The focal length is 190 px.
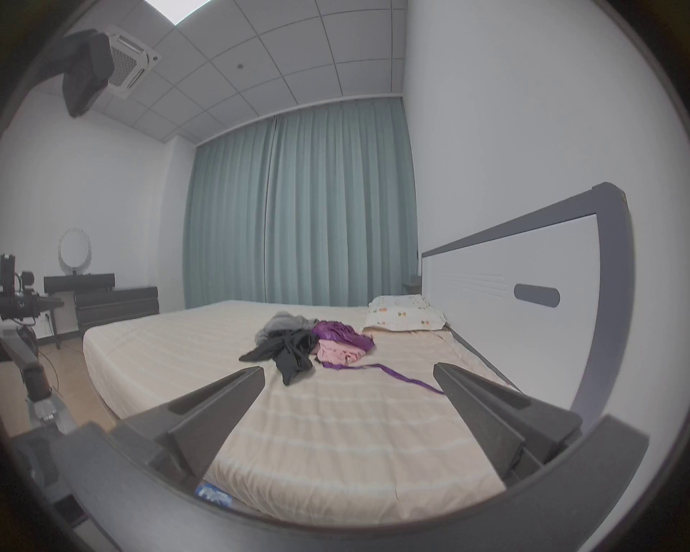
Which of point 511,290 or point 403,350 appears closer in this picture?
point 511,290

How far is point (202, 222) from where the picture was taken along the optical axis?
2257mm

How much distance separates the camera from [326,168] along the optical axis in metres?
1.916

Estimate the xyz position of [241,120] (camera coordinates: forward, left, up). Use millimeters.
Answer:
(1987, 1494, 2266)

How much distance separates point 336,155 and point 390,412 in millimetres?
2279

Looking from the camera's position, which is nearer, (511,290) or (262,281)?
(511,290)

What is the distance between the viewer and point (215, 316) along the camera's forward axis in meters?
1.160

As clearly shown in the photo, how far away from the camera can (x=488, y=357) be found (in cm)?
47.9

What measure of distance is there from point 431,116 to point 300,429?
5.569 feet

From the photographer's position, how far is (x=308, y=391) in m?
0.455

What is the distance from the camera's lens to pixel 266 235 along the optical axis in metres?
2.062

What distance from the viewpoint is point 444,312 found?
939 millimetres

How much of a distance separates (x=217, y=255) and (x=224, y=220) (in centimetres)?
48.2

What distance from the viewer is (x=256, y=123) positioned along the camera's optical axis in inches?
81.13

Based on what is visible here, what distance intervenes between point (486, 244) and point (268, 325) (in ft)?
3.032

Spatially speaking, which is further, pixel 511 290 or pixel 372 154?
pixel 372 154

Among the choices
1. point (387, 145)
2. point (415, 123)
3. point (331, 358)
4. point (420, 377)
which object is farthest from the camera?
point (387, 145)

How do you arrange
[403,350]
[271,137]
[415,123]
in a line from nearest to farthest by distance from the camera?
[403,350], [415,123], [271,137]

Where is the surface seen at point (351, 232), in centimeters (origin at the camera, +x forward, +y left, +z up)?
(190.4, -7.0, 45.2)

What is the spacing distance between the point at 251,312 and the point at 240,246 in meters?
1.167

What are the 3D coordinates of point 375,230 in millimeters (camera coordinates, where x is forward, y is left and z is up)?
(1869, -316, 469)

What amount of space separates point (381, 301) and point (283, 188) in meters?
1.719

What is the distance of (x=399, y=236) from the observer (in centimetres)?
183.4
